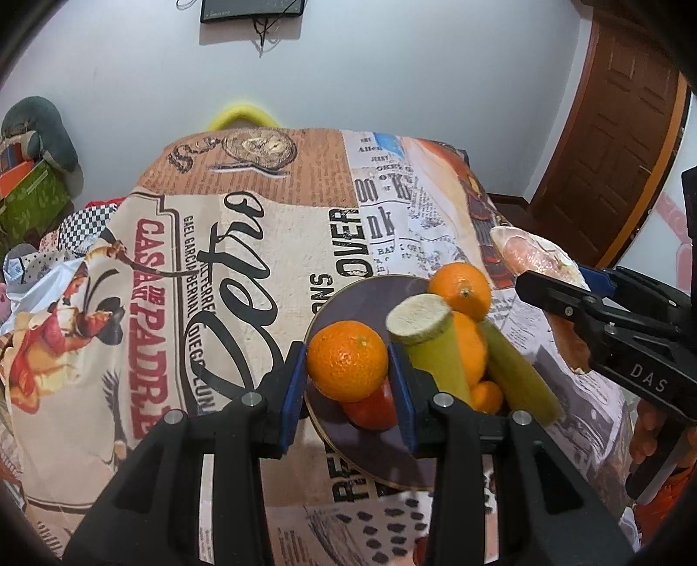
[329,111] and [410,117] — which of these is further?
[410,117]

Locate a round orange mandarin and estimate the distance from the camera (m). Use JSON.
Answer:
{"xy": [347, 360], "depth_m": 0.101}

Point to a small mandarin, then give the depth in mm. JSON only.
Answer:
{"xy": [485, 396], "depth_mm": 169}

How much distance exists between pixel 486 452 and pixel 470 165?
1791 millimetres

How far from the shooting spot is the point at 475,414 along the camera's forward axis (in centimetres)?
6.8

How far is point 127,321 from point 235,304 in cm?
10.3

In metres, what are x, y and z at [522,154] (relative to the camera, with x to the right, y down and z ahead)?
(1.262, -0.926, 1.501)

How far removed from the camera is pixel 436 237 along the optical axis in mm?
334

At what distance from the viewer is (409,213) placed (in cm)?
35.8

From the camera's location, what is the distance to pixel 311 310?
0.784ft

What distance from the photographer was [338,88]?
95.7cm

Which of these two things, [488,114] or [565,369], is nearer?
[565,369]

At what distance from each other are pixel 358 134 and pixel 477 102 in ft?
3.917

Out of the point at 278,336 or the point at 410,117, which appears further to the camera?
the point at 410,117

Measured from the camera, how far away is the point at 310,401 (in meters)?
0.160

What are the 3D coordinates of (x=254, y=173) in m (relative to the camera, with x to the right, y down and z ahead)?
(-0.135, -0.151, 0.341)

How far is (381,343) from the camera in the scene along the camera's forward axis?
112mm

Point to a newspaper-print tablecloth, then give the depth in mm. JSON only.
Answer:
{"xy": [174, 304], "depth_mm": 217}

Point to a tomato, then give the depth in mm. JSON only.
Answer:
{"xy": [374, 407], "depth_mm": 146}

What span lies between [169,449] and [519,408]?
215 millimetres

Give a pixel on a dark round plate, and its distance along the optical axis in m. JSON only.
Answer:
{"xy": [348, 296], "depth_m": 0.230}

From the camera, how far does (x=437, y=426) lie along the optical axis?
2.68 inches
